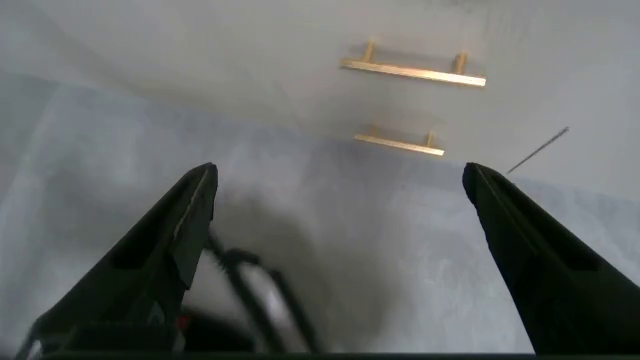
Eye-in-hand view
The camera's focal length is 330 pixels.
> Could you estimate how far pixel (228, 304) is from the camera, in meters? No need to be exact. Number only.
0.71
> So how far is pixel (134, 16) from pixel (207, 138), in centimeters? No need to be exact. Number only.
42
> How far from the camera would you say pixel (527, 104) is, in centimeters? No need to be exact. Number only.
40
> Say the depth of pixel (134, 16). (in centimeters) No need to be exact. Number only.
42
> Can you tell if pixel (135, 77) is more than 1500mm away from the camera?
No
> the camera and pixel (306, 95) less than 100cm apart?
Yes
